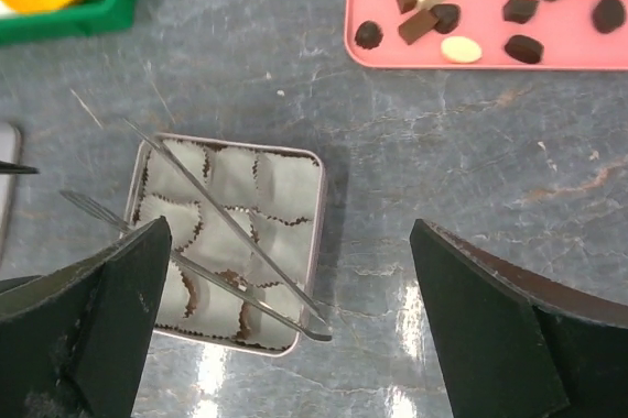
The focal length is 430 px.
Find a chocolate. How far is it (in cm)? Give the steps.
Pixel: (609, 11)
Opposite edges: (596, 28), (621, 2)
Apparent size = sqrt((621 - 596)**2 + (28 - 2)**2) = 36 px
Actual size ~ 3.3 cm
Depth = focal length * actual size / apparent size = 430 * 3.3 / 36 = 39.4 cm
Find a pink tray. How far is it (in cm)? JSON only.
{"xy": [560, 24], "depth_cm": 43.2}
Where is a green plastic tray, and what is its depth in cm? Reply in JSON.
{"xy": [107, 8], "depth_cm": 44.7}
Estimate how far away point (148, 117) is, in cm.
48.5
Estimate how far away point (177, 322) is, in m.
0.405
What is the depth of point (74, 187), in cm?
48.3
